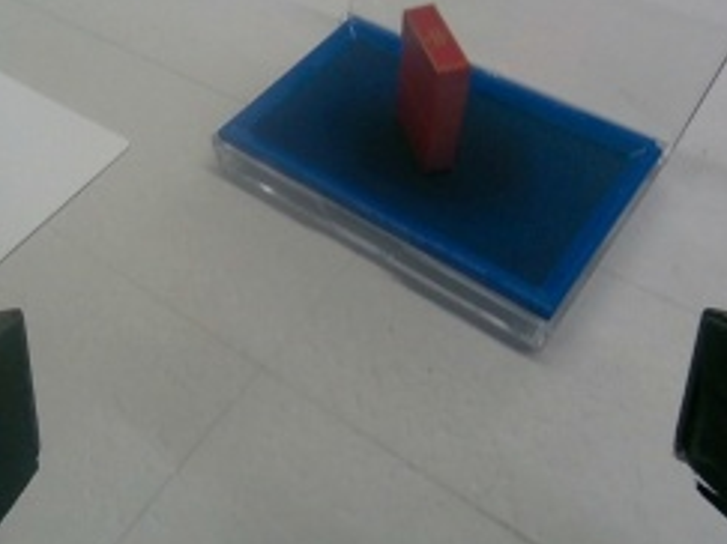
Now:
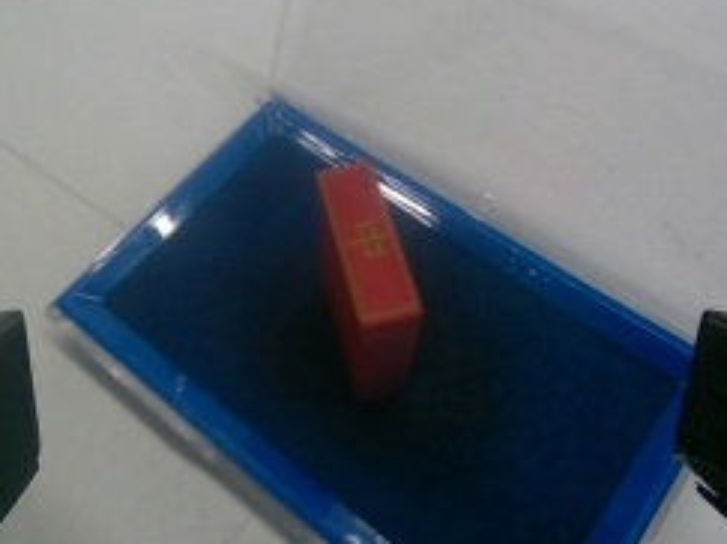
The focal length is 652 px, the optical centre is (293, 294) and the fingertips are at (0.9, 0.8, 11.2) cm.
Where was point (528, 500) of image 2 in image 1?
[537, 216]
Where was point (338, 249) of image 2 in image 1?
[419, 45]
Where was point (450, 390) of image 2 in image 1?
[484, 164]
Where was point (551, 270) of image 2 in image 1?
[545, 99]
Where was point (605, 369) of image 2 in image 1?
[583, 151]
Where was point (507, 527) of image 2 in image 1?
[524, 230]
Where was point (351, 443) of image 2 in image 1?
[422, 193]
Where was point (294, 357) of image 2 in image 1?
[381, 152]
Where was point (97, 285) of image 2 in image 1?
[245, 121]
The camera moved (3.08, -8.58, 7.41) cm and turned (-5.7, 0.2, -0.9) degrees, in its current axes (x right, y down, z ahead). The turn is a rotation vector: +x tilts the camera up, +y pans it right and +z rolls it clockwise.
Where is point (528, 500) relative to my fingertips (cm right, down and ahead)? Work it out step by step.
In image 1: (537, 216)
Lens distortion: small
Without the rotation = (537, 216) rotated by (5.7, -0.2, 0.9) degrees = (540, 153)
Disparity in y = 153 - 500 = -347 px
Pixels from centre = 153 - 294 = -141 px
Depth = (focal length * move down - pixels from centre * move ahead) / disparity = (652 * (-8.58) - (-141) * 7.41) / (-347) = (-5594.16 - (-1044.81)) / (-347) = -4549.35 / (-347) = 13.1 cm
Right of the camera = (x - centre x) * depth / focal length = (528 - 293) * 13.1 / 652 = 4.7 cm
Down from the camera = (y - centre y) * depth / focal length = (500 - 294) * 13.1 / 652 = 4.1 cm
From the fingertips = (right, down, depth) - fingertips = (4.7, 4.1, 13.1) - (0.9, 0.8, 11.2) = (3.8, 3.3, 1.9) cm
Between the fingers? no
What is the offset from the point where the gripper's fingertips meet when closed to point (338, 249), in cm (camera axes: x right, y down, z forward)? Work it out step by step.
In image 1: (419, 45)
Lens distortion: small
Without the rotation = (419, 45) rotated by (5.7, -0.2, 0.9) degrees = (427, -30)
Disparity in y = -30 - 249 = -279 px
Pixels from centre = -30 - 294 = -324 px
Depth = (focal length * move down - pixels from centre * move ahead) / disparity = (652 * (-8.58) - (-324) * 7.41) / (-279) = (-5594.16 - (-2400.84)) / (-279) = -3193.32 / (-279) = 11.4 cm
Right of the camera = (x - centre x) * depth / focal length = (338 - 293) * 11.4 / 652 = 0.8 cm
Down from the camera = (y - centre y) * depth / focal length = (249 - 294) * 11.4 / 652 = -0.8 cm
From the fingertips = (right, down, depth) - fingertips = (0.8, -0.8, 11.4) - (0.9, 0.8, 11.2) = (-0.1, -1.6, 0.2) cm
Between the fingers? maybe
